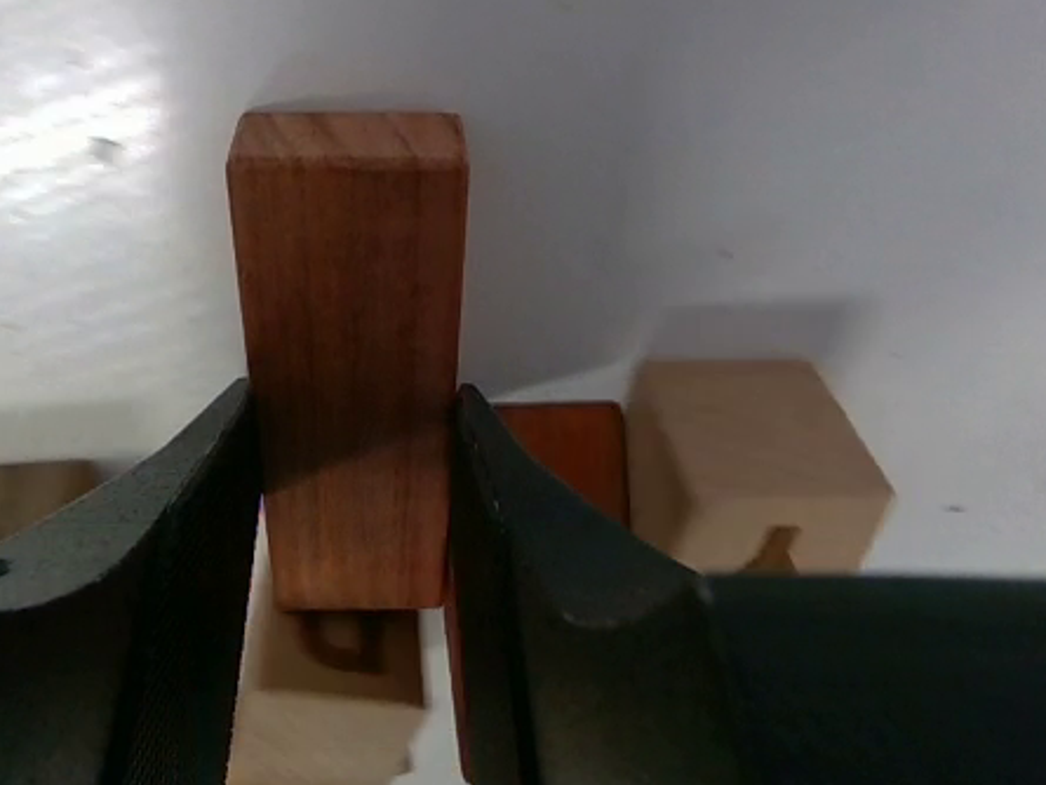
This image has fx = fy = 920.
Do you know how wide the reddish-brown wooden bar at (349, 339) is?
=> 29 millimetres.
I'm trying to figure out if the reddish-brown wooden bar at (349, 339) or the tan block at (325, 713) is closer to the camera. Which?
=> The reddish-brown wooden bar.
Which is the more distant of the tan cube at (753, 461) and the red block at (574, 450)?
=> The red block.
